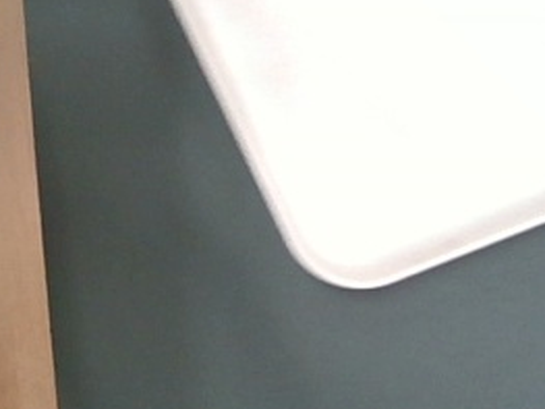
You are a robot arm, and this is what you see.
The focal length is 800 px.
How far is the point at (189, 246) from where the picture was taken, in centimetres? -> 39.7 centimetres.
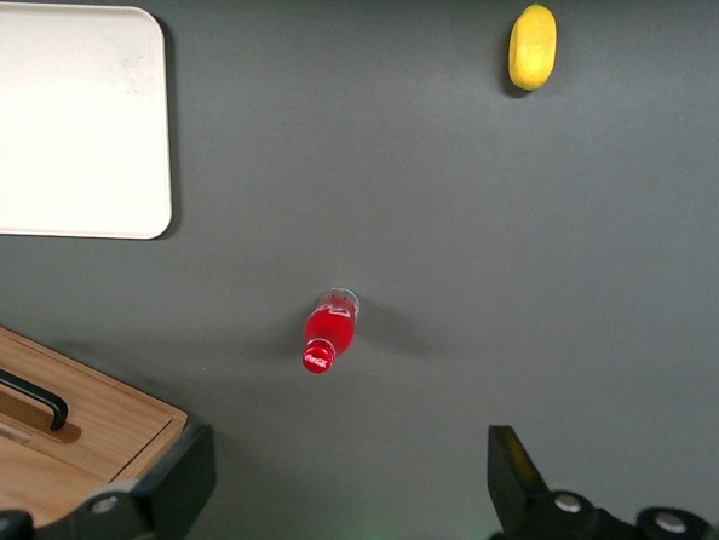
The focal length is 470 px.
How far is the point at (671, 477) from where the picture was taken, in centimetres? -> 64.3 centimetres.
